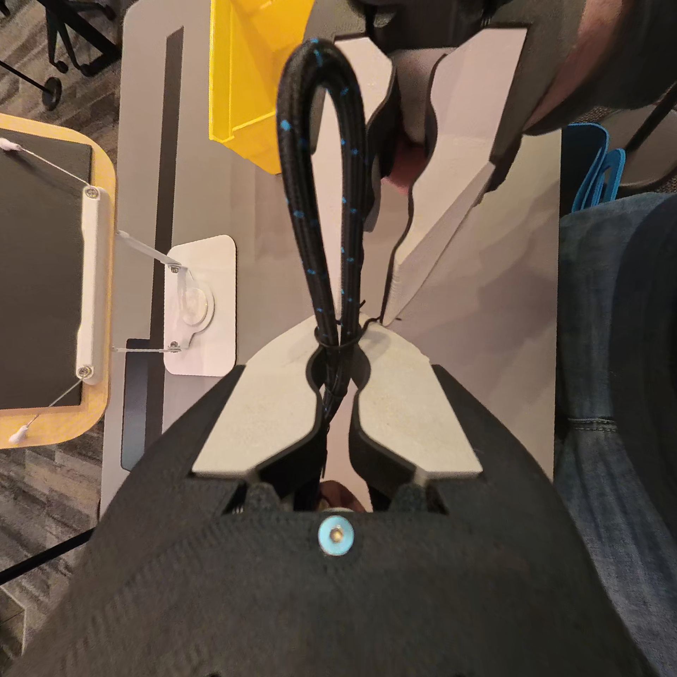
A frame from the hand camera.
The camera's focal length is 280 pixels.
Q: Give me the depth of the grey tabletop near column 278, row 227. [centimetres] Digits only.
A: 41.6
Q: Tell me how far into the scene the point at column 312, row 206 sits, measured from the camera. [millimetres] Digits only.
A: 64
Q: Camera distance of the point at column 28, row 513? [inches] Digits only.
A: 84.7
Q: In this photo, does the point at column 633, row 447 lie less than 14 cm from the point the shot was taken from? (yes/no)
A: No
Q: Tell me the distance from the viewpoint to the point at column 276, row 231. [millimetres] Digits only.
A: 418
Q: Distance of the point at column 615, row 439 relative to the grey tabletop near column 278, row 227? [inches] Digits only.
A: 18.1
